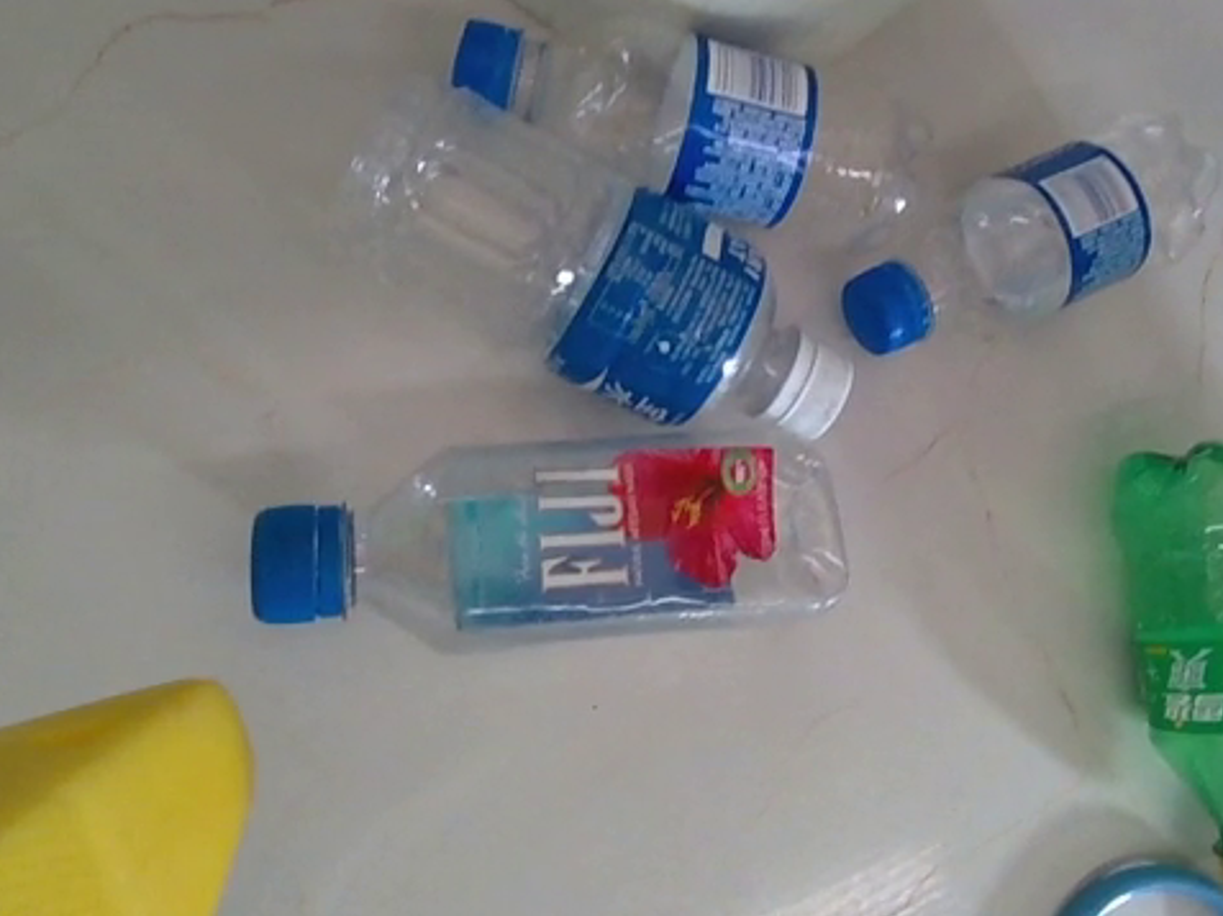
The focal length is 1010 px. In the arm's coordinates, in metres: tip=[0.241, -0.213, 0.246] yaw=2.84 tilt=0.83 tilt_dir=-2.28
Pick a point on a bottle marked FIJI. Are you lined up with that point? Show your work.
Bottle marked FIJI: pixel (593, 540)
Going straight down, the gripper lands at: (443, 685)
Offset right in the image ≈ 0.030 m
Offset up in the image ≈ 0.038 m
Image right, in the arm's axes = (cos(yaw), sin(yaw)) = (cos(2.84), sin(2.84)) = (-0.955, 0.297)
Image up, in the arm's axes = (-sin(yaw), cos(yaw)) = (-0.297, -0.955)
Move = offset right × image right + offset up × image up = 0.030 × (-0.955, 0.297) + 0.038 × (-0.297, -0.955) = (-0.040, -0.027) m
Goal = tip + move = (0.241, -0.213) + (-0.040, -0.027) = (0.201, -0.240) m
Length of the move = √((-0.040)² + (-0.027)²) = 0.048 m
Lined up (within 0.02 m)? 0.048 ≥ 0.02, so no
